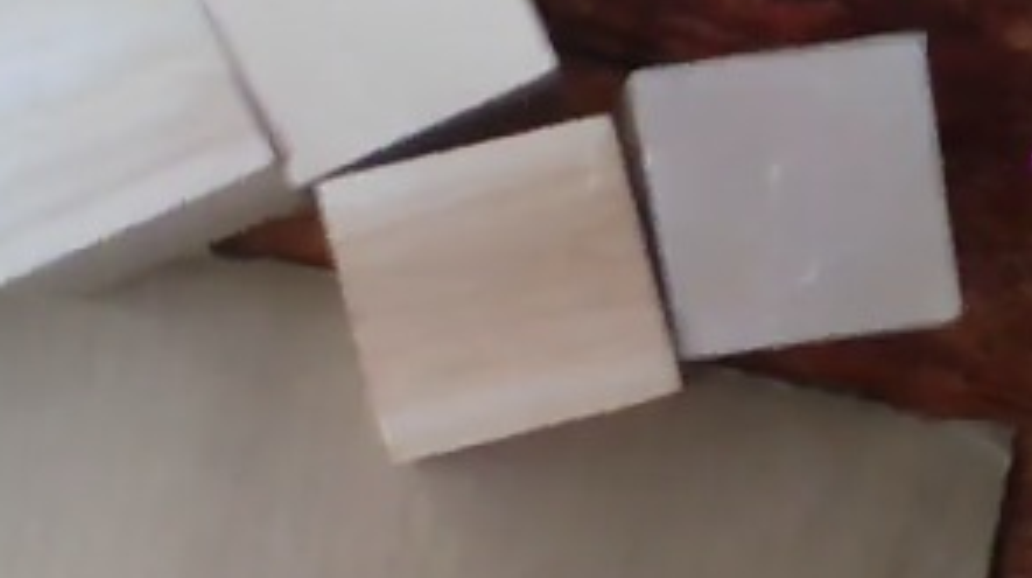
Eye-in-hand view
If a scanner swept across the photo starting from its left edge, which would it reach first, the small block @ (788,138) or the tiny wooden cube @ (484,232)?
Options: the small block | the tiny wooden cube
the tiny wooden cube
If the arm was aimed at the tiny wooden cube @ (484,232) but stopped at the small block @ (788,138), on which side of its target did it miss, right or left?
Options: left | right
right
